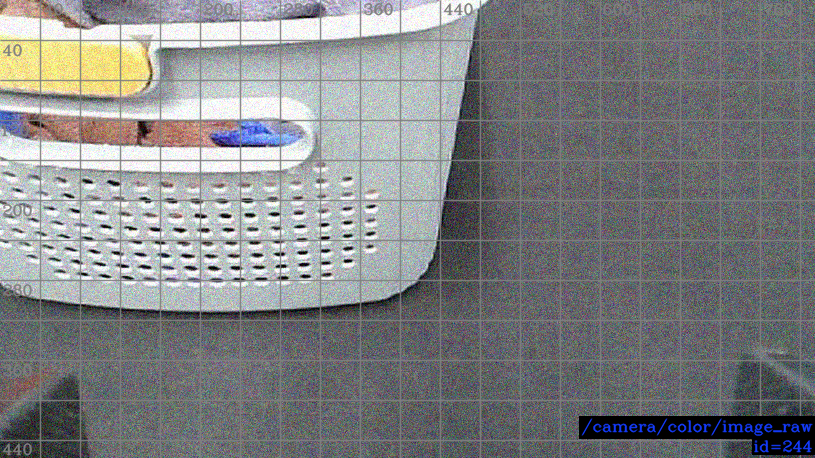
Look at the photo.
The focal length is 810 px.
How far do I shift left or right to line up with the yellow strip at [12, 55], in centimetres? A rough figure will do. Left by 12 centimeters.
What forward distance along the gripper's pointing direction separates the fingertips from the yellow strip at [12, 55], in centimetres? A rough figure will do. Roughly 16 centimeters.
